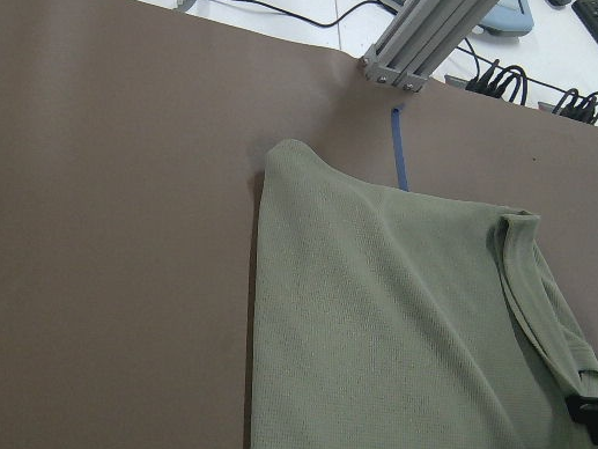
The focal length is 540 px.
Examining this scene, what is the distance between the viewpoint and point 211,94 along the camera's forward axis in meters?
0.481

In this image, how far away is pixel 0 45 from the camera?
416 mm

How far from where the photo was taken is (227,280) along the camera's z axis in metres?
0.412

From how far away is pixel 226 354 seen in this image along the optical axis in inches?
15.23

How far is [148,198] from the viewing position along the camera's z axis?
1.355ft

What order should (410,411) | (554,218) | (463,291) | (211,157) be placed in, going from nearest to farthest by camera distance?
(410,411) → (211,157) → (463,291) → (554,218)

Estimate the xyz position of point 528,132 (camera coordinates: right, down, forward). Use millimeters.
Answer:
(269, -109, 645)

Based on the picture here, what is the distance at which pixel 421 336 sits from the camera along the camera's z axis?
1.496ft

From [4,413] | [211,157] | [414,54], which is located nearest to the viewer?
[4,413]

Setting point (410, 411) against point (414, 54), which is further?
point (414, 54)

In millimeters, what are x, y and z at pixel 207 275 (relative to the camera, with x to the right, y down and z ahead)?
(-69, 39, 406)

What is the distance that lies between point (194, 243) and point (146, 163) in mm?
77

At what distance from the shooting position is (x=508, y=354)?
485mm

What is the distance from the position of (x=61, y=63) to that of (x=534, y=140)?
0.519 metres

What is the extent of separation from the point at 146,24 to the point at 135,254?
0.227 meters

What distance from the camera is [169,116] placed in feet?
1.487

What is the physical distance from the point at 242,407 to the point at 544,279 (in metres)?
0.334

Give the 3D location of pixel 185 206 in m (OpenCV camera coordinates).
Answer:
(-0.090, -0.014, 0.424)

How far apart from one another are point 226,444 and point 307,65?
36.4 centimetres

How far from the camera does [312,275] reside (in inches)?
17.31

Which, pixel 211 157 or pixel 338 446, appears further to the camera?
pixel 211 157

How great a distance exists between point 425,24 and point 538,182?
231mm

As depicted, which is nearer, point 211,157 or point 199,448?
point 199,448
